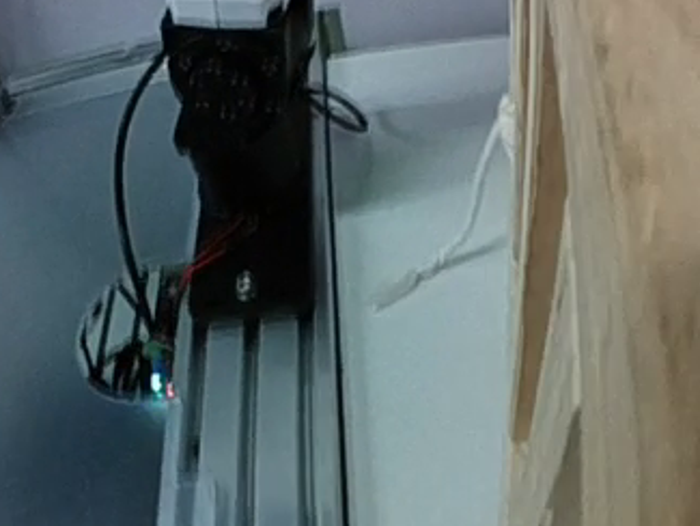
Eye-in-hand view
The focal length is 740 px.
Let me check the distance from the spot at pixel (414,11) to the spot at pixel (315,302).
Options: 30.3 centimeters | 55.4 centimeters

30.3 centimeters

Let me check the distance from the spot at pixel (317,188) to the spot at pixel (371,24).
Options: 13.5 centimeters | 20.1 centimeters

20.1 centimeters

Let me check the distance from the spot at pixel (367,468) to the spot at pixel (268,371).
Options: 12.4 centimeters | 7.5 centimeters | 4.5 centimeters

7.5 centimeters

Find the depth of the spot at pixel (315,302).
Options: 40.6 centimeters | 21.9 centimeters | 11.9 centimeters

40.6 centimeters

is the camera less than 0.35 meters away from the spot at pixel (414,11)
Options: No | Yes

No

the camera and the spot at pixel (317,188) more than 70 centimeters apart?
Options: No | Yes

No

